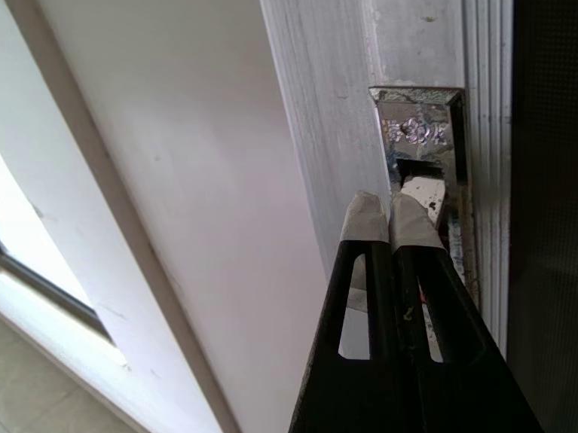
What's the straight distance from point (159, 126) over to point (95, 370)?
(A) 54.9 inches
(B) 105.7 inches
A
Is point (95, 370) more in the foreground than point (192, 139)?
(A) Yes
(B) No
B
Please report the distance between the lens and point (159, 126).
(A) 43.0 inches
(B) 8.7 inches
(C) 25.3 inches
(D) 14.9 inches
C
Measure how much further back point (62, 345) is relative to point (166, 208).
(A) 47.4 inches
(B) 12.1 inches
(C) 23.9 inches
A
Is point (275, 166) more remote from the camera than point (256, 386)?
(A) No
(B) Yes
A
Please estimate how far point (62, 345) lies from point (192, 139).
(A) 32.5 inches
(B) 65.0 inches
B
